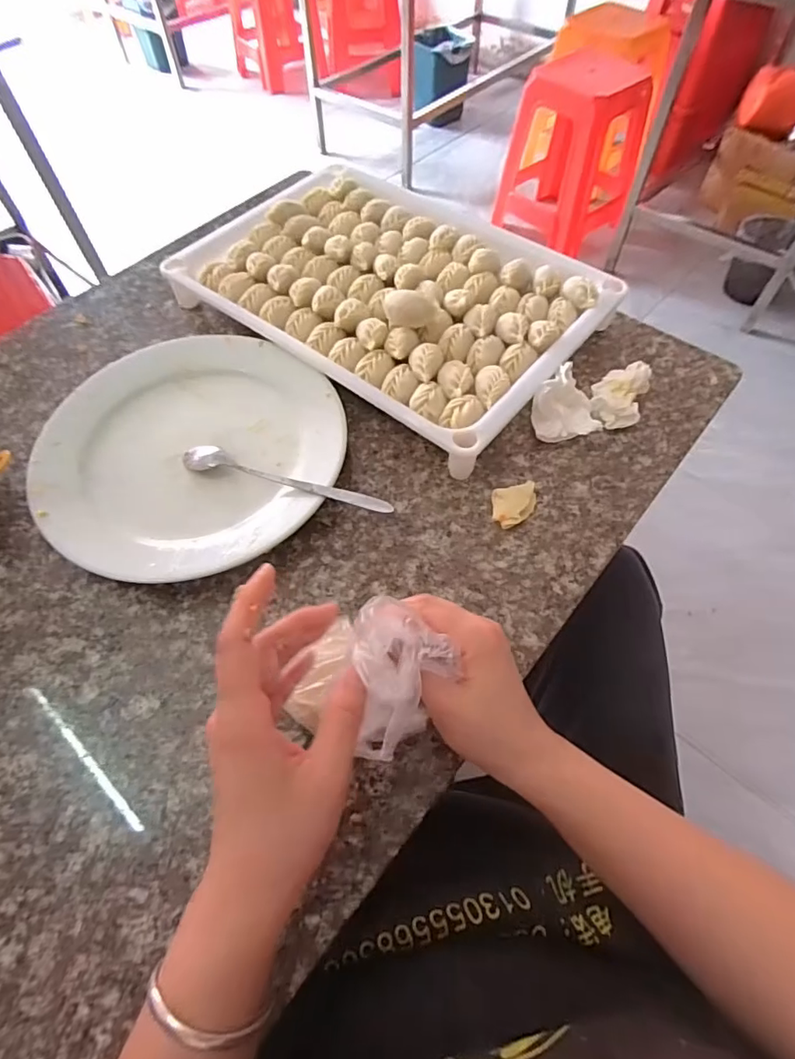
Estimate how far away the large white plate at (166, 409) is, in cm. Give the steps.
Edge pixels: (29, 459), (345, 459)
Physical span across the view ≈ 26.6 cm
Apparent span = 345 - 29 = 316 px
Focal length ≈ 530 px
Distance from the camera = focal length * physical span / apparent span = 530 * 26.6 / 316 = 44.6 cm
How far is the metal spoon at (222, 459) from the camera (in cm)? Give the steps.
Edge pixels: (183, 458), (391, 506)
Physical span across the view ≈ 16.6 cm
Apparent span = sqrt((391 - 183)^2 + (506 - 458)^2) = 213 px
Distance from the camera = focal length * physical span / apparent span = 530 * 16.6 / 213 = 41.3 cm
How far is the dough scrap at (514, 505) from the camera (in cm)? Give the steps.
Edge pixels: (511, 485), (511, 528)
Physical span across the view ≈ 3.4 cm
Apparent span = 528 - 485 = 43 px
Distance from the camera = focal length * physical span / apparent span = 530 * 3.4 / 43 = 41.9 cm
